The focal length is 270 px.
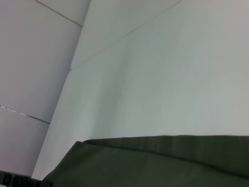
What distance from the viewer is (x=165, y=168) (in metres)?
0.37

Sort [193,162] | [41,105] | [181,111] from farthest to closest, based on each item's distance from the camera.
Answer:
1. [41,105]
2. [181,111]
3. [193,162]

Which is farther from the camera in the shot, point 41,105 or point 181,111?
point 41,105

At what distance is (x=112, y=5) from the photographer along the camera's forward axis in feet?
2.90

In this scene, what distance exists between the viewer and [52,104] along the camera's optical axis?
103.3 cm

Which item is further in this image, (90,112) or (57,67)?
(57,67)

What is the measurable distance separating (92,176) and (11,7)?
746 mm

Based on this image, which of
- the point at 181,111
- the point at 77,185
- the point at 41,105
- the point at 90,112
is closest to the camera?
the point at 181,111

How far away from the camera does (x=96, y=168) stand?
508 millimetres

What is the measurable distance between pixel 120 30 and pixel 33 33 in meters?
0.43

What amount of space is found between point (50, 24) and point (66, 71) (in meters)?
0.18

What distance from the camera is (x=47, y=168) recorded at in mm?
796

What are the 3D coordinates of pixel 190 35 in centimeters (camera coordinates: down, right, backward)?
(-9.7, 11.1, -46.1)

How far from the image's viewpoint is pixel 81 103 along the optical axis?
2.518 ft

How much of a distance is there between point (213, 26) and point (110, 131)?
0.926ft

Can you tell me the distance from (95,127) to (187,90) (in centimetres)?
28.5

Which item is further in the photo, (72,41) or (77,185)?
(72,41)

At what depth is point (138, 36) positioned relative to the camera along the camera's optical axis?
631mm

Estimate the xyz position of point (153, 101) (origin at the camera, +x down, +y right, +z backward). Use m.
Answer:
(0.013, 0.051, -0.474)

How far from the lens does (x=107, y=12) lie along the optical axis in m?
0.90

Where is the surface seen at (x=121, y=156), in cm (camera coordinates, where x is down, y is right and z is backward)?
(10.7, -0.5, -46.2)

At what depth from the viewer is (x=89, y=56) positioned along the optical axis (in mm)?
879

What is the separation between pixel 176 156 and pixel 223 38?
7.15 inches
